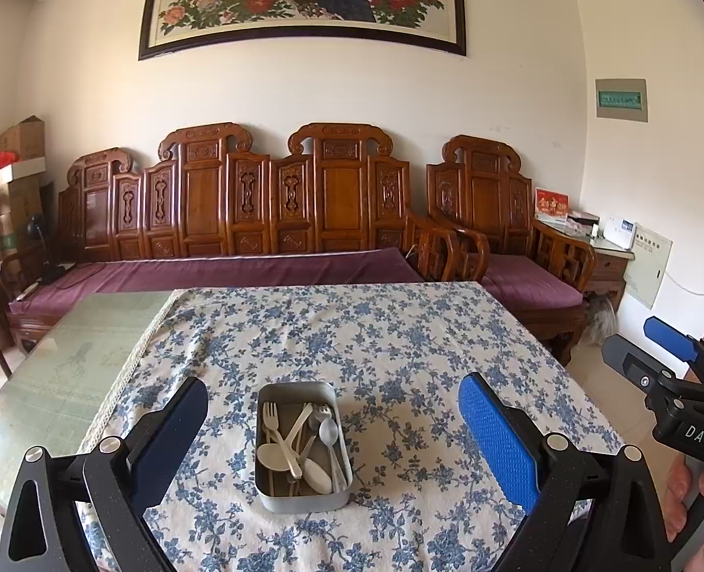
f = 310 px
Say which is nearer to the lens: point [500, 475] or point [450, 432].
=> Point [500, 475]
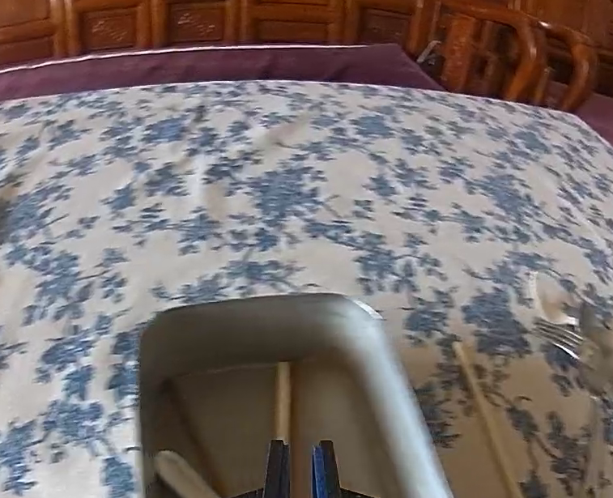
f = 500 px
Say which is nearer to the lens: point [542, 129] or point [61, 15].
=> Point [542, 129]
